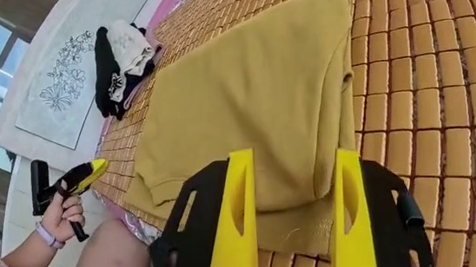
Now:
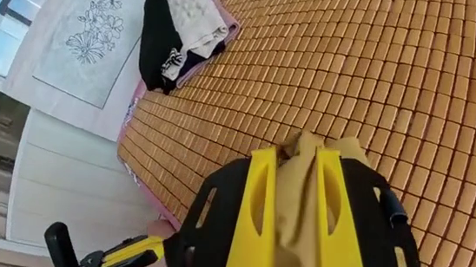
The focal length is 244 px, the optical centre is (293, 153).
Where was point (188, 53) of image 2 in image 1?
[126, 75]
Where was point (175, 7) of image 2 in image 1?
[114, 45]
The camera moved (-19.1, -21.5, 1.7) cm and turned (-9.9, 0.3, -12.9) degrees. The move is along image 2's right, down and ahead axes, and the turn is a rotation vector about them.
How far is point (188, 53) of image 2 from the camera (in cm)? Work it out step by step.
Match in image 1: (126, 75)
Lens distortion: too large to triangulate
Depth by eye ≈ 58.9 cm
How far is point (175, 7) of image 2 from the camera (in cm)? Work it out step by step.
Match in image 1: (114, 45)
Lens distortion: too large to triangulate
Depth by eye ≈ 57.5 cm
